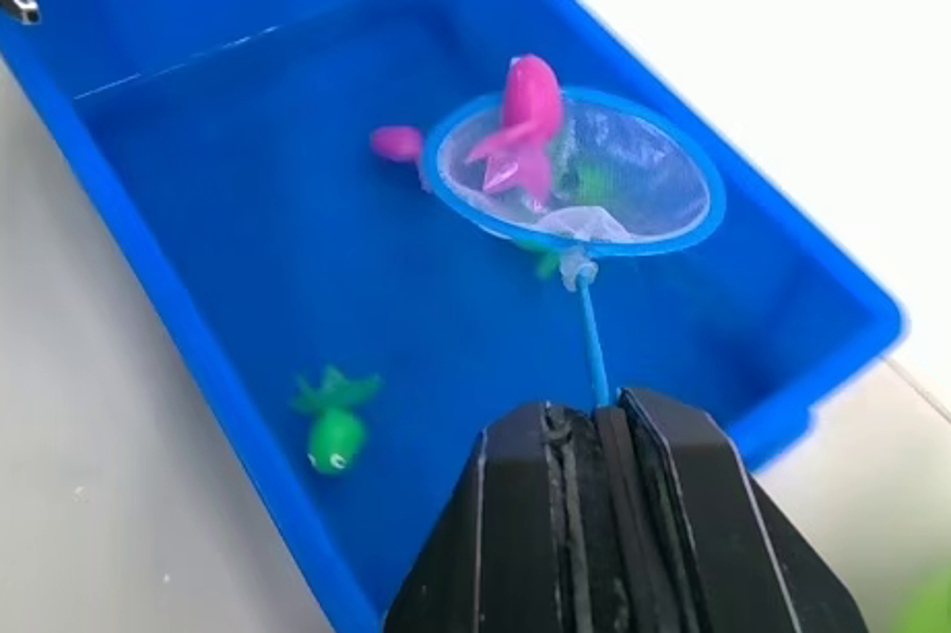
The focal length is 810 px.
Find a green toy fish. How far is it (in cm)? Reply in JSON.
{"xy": [337, 436], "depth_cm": 24.7}
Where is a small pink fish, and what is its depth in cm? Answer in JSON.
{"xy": [531, 108], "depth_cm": 23.1}
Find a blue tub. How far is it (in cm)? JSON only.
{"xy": [209, 75], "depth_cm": 32.8}
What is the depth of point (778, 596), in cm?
6.0
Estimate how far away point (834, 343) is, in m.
0.26
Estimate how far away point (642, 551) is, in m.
0.07
